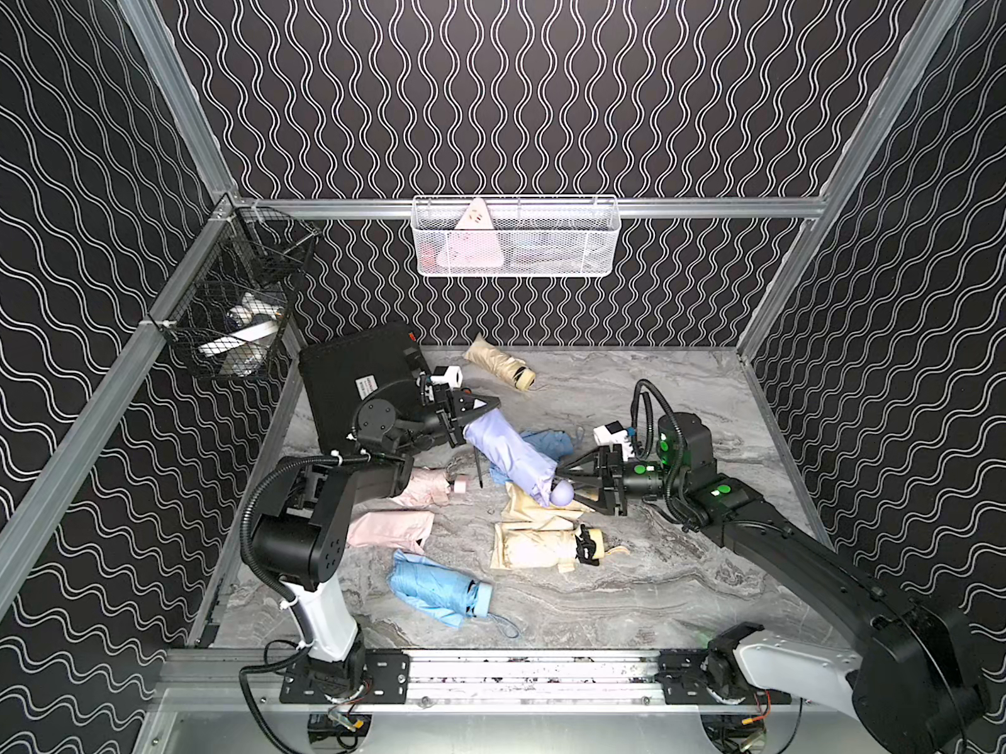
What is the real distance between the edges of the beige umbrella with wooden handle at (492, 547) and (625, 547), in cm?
25.1
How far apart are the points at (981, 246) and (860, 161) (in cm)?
31.5
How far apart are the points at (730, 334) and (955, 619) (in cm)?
92.4
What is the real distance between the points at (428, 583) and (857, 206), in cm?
106.0
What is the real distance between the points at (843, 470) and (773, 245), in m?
0.501
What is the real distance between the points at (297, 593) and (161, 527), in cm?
39.2
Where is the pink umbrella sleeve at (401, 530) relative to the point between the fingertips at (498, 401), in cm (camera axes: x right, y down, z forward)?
-18.0, 24.0, 8.5
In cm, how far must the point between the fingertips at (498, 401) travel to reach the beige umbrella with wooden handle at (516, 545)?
27.4
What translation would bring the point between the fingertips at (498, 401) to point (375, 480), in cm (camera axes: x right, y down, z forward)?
-17.3, 11.1, -12.6
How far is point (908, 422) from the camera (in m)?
0.751
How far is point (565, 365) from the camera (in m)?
1.196
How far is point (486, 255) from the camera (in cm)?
89.9
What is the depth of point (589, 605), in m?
0.835
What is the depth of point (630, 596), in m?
0.845
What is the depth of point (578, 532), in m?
0.872
